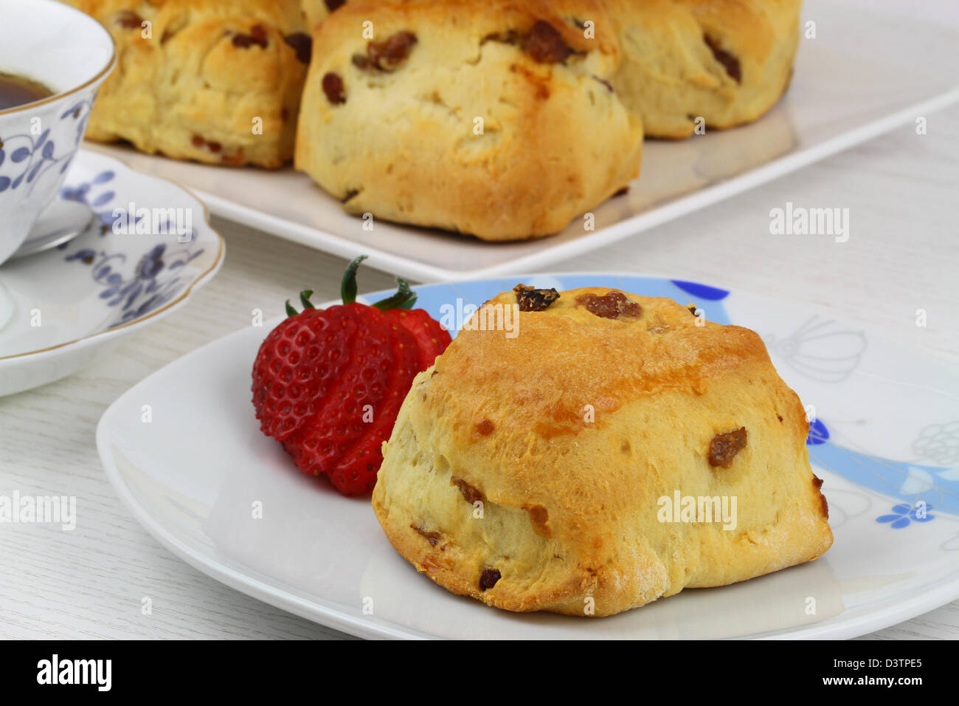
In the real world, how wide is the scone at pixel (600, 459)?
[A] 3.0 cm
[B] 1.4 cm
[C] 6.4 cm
C
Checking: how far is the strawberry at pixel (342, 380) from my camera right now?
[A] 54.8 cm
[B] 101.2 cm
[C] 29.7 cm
C
